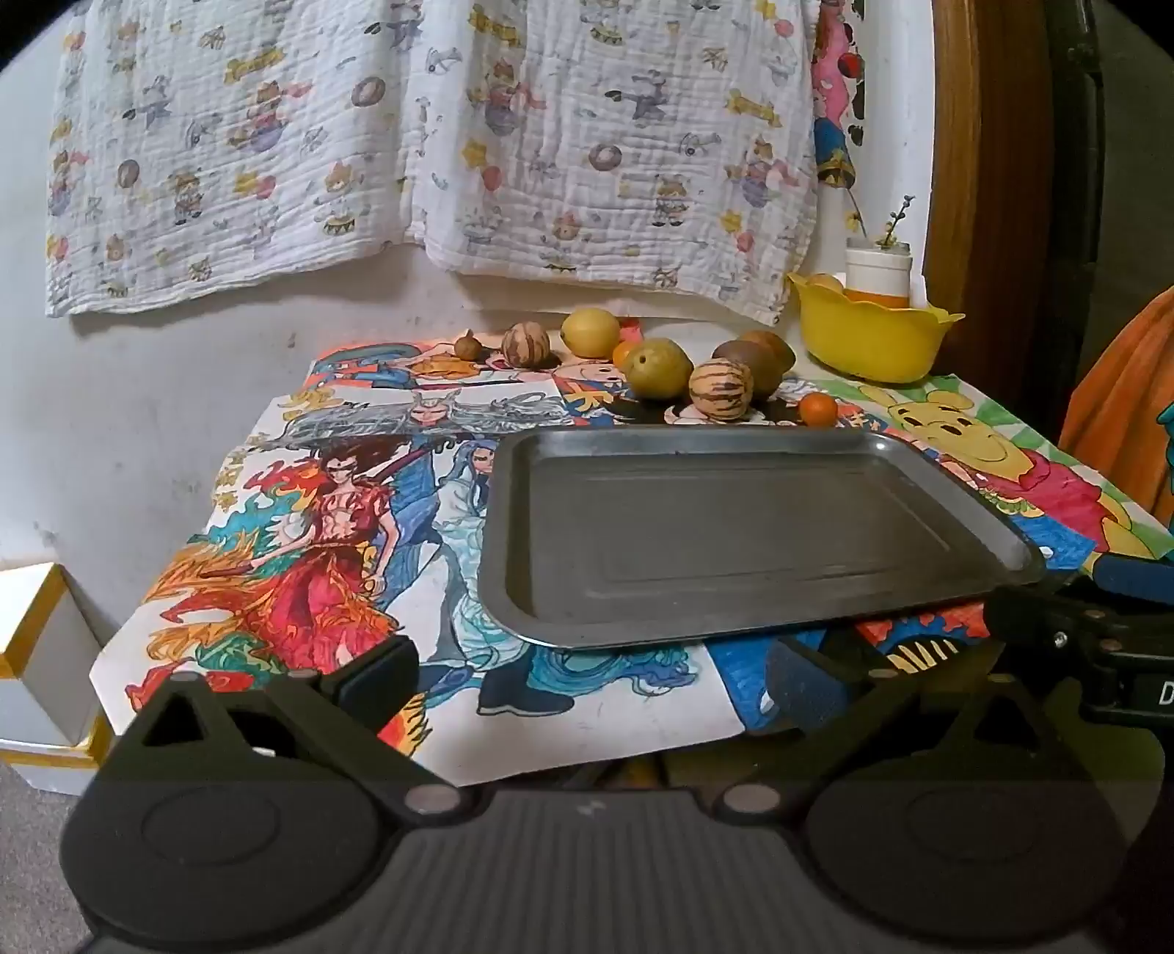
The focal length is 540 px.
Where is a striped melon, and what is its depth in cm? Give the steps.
Position in the image: (719, 385)
Endpoints: (689, 390), (751, 390)
Span in pixels = 751 − 689 = 62 px
True span ≈ 5.0 cm
Depth = focal length × true span ÷ span in pixels = 540 × 5.0 ÷ 62 = 43.5 cm
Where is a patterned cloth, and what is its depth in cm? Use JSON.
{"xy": [226, 144], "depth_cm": 38.7}
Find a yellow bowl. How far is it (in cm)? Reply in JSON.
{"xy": [862, 339], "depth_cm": 52.0}
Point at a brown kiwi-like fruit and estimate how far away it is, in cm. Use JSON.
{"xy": [756, 356], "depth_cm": 44.8}
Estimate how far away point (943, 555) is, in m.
0.269
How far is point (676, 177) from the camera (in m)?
0.524
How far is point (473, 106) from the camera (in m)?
0.405
